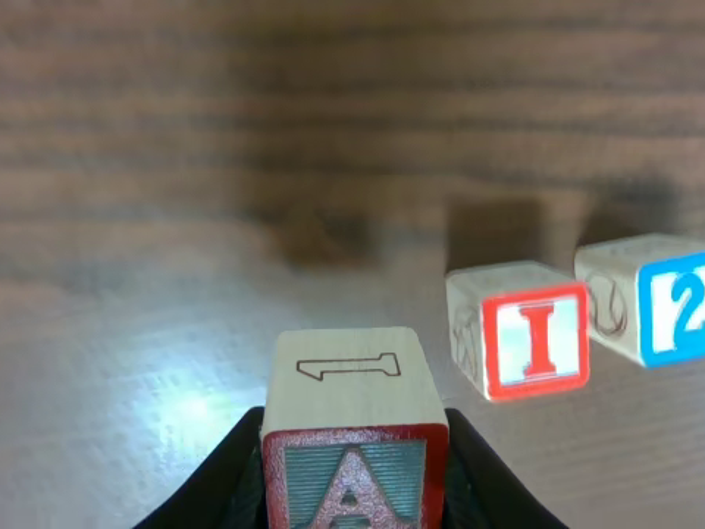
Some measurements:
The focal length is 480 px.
the surface at column 535, row 25 camera distance (cm): 14.1
front-most of the surface at column 19, row 46, the surface at column 445, row 501: surface at column 445, row 501
distance from the surface at column 445, row 501 to the surface at column 59, row 435 (cm): 12.6
